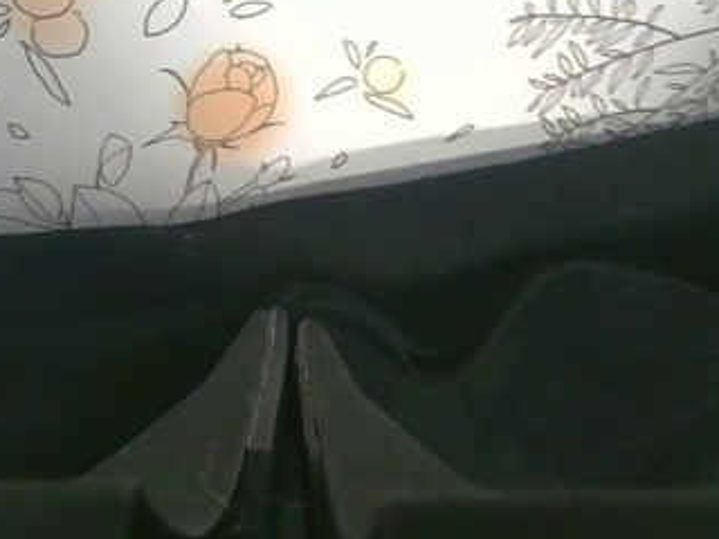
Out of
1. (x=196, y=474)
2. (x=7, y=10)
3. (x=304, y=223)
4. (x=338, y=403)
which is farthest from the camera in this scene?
(x=304, y=223)

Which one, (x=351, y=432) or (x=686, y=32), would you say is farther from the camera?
(x=686, y=32)

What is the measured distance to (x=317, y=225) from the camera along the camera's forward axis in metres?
0.168

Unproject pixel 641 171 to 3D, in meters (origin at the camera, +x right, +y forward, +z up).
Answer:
(0.056, 0.180, 0.020)

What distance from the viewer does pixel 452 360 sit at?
0.177m

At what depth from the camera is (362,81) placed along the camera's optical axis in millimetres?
167

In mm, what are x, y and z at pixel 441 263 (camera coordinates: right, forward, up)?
(15, 170, 1)

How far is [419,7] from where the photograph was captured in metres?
0.163

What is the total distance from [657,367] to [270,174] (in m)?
0.089

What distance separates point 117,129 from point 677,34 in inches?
4.38

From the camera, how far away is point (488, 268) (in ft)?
0.565

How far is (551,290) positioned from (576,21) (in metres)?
0.052

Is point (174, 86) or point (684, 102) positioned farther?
point (684, 102)

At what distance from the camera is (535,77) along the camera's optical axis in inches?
6.88

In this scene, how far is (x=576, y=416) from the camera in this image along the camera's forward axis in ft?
0.621

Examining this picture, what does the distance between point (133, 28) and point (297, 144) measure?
38mm

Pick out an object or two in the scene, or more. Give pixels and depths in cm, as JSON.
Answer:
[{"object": "black cloth", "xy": [628, 333], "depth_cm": 18.3}]

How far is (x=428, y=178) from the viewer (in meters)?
0.177
